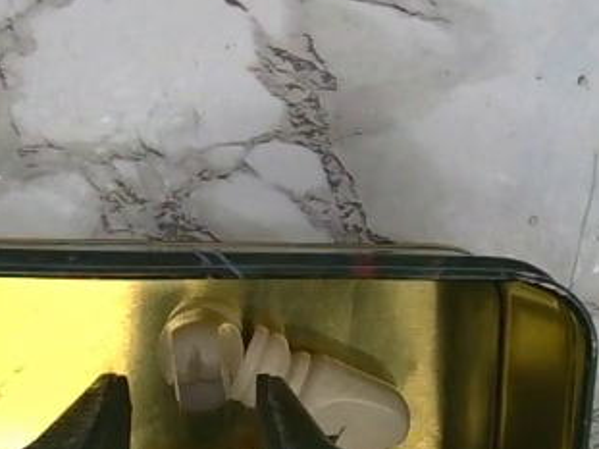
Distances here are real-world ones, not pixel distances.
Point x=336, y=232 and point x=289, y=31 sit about 0.04 m from each other.
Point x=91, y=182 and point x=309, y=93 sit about 0.05 m from each other.
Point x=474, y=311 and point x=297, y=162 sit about 0.05 m from each other.
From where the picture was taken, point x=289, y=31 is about 0.18 m away.
